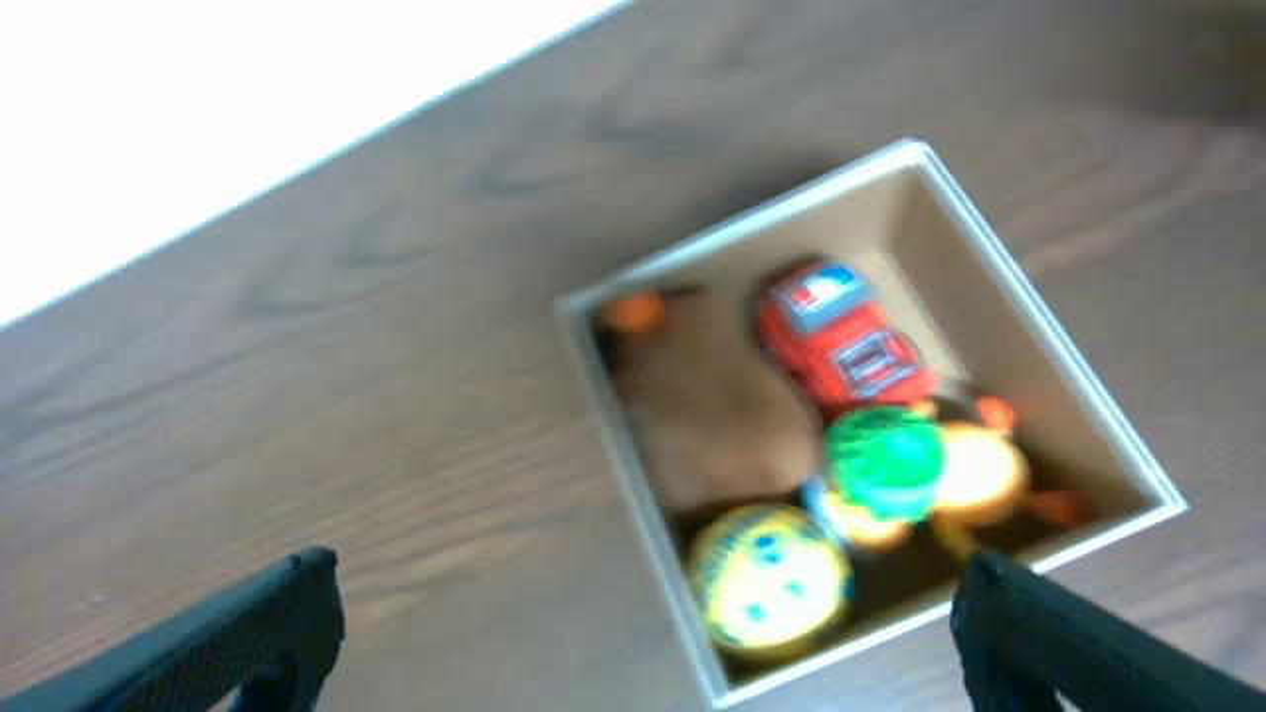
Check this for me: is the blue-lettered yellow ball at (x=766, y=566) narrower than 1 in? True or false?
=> false
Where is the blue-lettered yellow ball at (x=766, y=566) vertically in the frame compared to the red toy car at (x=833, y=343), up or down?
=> down
